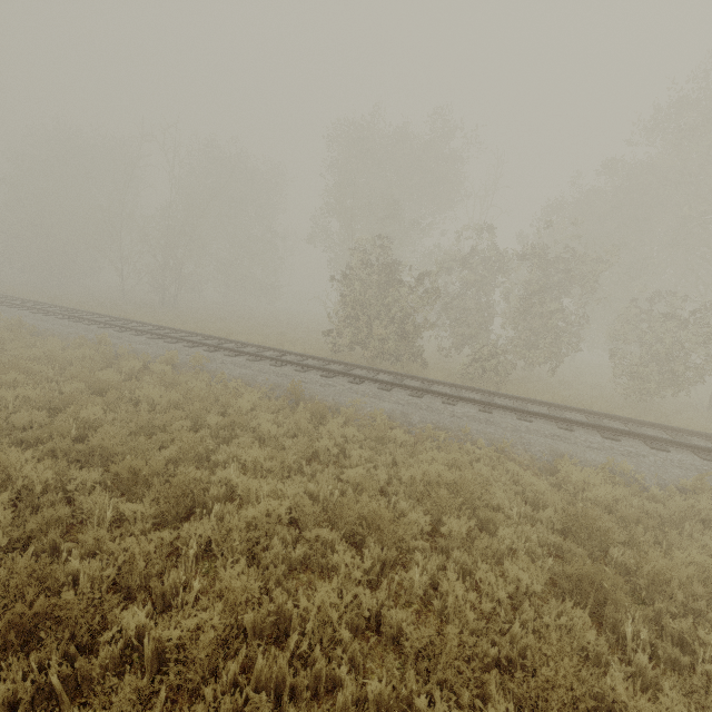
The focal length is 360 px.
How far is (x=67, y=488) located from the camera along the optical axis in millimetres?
5031

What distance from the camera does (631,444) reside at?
8.66 meters

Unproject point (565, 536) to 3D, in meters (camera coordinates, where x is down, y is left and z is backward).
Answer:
(2.96, -3.44, -5.84)

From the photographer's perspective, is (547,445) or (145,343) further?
(145,343)

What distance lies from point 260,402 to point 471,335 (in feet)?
41.0

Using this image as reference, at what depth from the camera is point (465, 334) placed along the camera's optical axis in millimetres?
19406

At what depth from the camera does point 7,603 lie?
3215mm

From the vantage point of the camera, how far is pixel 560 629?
12.2 feet

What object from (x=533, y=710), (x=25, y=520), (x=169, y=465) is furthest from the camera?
(x=169, y=465)

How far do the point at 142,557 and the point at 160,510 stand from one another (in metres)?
0.71

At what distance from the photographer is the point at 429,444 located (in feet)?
26.1

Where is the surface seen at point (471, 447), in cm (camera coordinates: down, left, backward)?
(204, -255, -790)

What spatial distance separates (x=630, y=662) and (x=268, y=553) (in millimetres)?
4064

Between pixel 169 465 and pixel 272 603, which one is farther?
pixel 169 465

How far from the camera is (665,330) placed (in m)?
13.3

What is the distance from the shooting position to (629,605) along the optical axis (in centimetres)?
406

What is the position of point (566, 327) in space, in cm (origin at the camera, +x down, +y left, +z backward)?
(-129, -956, -1614)

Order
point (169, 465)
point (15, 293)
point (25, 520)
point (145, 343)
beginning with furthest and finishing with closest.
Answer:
1. point (15, 293)
2. point (145, 343)
3. point (169, 465)
4. point (25, 520)

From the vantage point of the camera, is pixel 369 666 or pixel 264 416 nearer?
pixel 369 666

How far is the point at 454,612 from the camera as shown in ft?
13.3

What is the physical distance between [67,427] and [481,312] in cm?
1637
